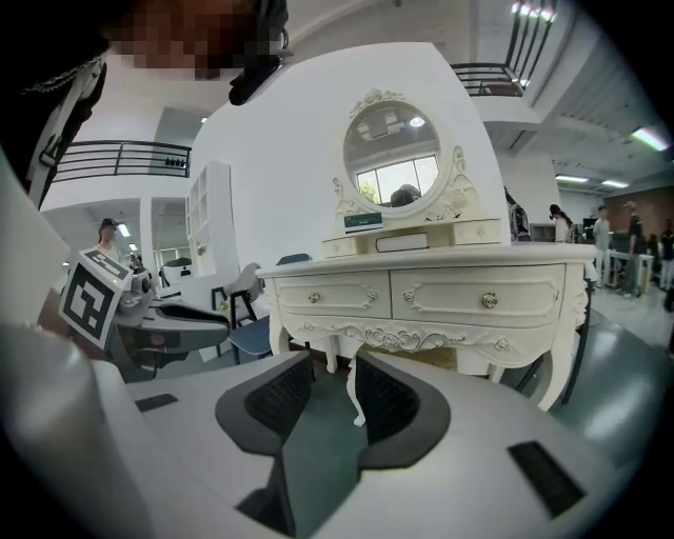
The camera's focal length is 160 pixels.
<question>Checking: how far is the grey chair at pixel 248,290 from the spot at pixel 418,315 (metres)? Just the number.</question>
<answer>1.014</answer>
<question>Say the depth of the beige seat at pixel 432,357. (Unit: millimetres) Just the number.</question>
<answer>391</answer>
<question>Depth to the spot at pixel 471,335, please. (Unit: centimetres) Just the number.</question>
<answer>24.3</answer>
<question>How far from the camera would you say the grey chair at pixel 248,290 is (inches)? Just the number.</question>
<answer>38.5</answer>
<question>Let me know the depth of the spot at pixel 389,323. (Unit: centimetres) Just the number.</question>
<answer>34.3</answer>
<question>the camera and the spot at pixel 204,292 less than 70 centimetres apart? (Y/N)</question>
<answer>N</answer>
